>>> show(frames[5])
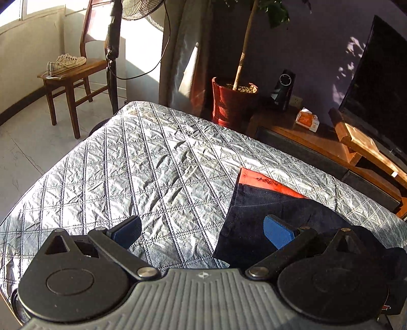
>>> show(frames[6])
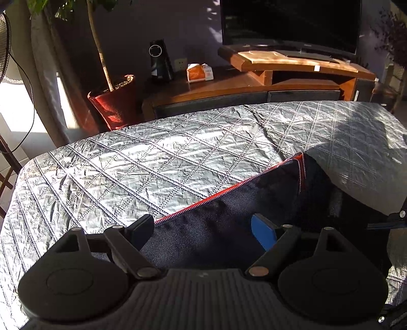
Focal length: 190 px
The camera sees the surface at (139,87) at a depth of 37 inches.
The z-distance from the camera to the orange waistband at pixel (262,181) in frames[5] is 16 inches.
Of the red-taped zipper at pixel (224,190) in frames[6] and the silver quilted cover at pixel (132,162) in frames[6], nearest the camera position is the red-taped zipper.
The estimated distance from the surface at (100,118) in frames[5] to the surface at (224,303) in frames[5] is 56 inches.
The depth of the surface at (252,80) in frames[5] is 44 inches.
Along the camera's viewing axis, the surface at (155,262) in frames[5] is 10 inches out.
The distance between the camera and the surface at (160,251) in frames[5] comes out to 11 inches.
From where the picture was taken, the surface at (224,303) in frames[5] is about 2 inches away.
